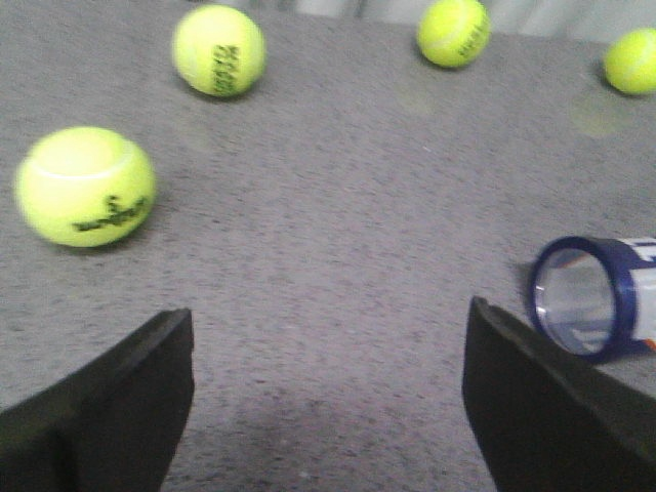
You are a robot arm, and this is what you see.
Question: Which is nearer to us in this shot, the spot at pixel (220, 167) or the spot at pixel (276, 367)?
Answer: the spot at pixel (276, 367)

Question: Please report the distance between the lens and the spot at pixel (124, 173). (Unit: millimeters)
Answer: approximately 271 millimeters

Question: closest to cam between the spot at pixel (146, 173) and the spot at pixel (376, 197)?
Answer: the spot at pixel (146, 173)

